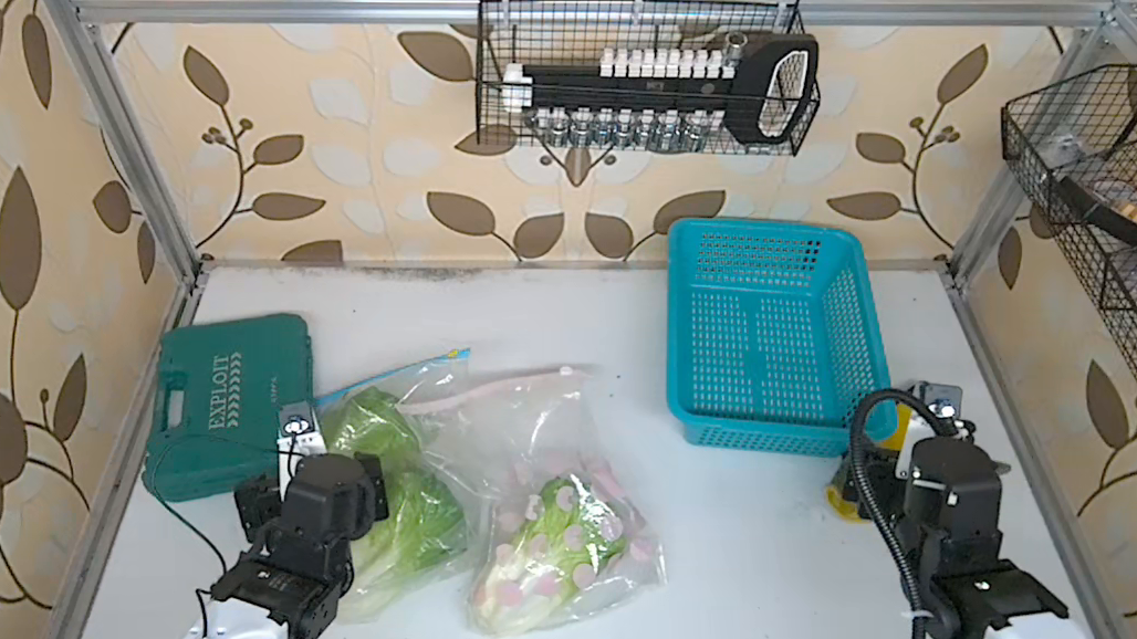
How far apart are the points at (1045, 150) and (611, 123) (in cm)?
47.1
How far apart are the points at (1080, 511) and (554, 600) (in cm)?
68.3
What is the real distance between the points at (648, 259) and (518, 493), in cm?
51.6
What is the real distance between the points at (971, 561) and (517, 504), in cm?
41.6
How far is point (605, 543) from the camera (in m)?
0.856
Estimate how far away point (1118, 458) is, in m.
0.952
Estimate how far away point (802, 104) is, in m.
0.868
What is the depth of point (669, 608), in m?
0.888
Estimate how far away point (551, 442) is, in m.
0.999
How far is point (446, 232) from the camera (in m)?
1.228
